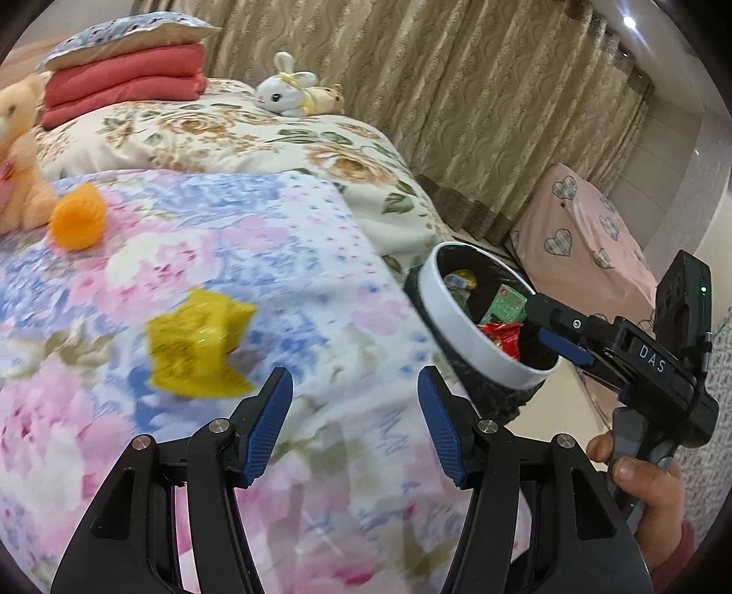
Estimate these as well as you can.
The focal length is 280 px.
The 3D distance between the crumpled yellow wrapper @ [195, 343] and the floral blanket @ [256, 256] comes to 0.145 m.
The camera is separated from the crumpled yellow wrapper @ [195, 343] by 0.128 m.
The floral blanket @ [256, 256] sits 0.258 m from the camera.
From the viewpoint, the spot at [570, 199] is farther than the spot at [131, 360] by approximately 1.137 m.
